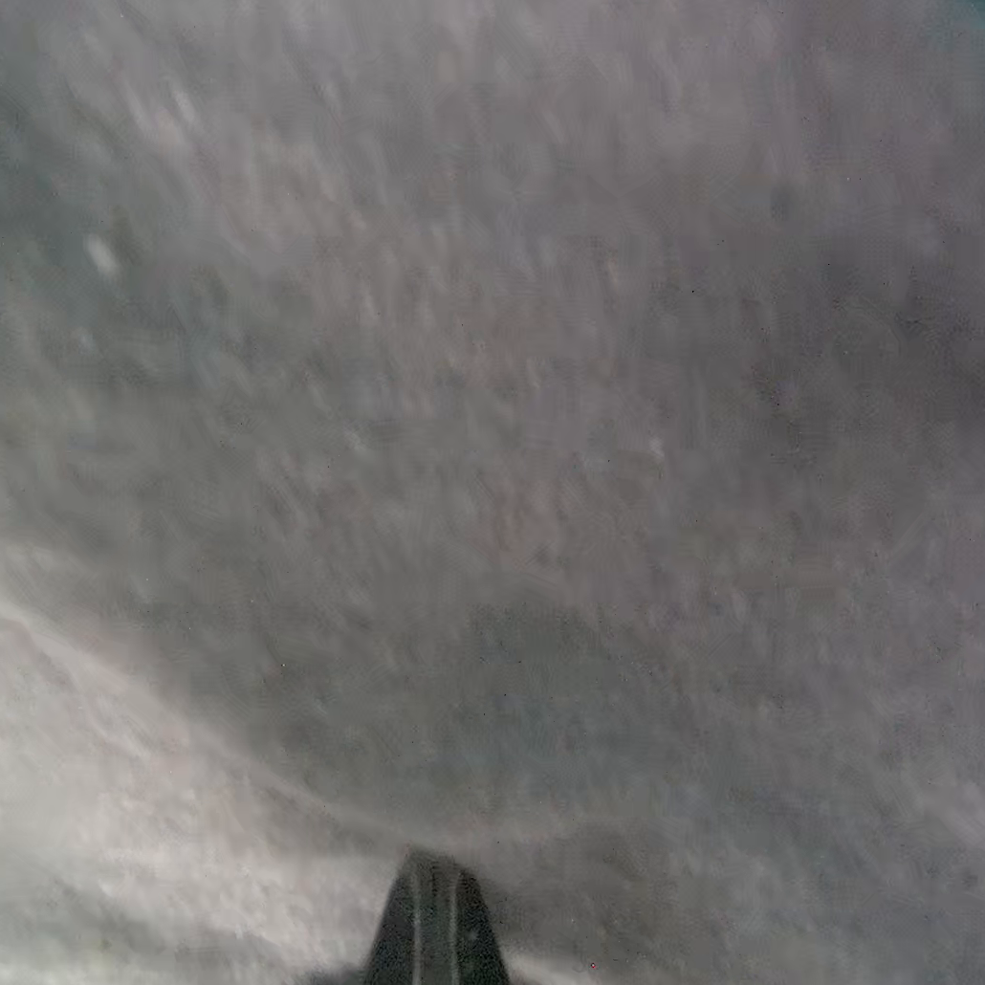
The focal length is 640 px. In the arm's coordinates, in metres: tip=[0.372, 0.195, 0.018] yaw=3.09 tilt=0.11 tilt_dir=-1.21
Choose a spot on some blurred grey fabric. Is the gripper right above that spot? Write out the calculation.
Blurred grey fabric: at (282, 389)
Where the gripper would land: (413, 911)
Gap right in the image ≈ -0.014 m
Gap up in the image ≈ 0.071 m
Image right, in the arm's axes = (cos(yaw), sin(yaw)) = (cos(3.09), sin(3.09)) = (-0.999, 0.052)
Image up, in the arm's axes = (-sin(yaw), cos(yaw)) = (-0.052, -0.999)
Move = gap right · image right + gap up · image up = -0.014 · (-0.999, 0.052) + 0.071 · (-0.052, -0.999) = (0.010, -0.072) m
Goal = tip + move = (0.372, 0.195) + (0.010, -0.072) = (0.382, 0.123) m
Distance to move = √(0.010² + (-0.072)²) = 0.073 m
Lined up (within 0.02 m)? 0.073 ≥ 0.02, so no
